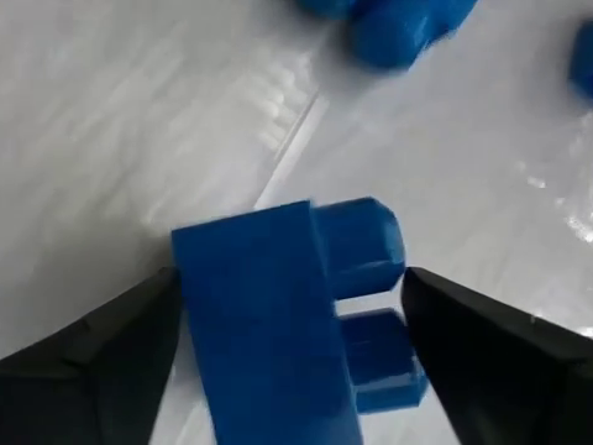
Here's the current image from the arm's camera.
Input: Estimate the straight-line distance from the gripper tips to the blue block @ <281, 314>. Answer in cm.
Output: 0.9 cm
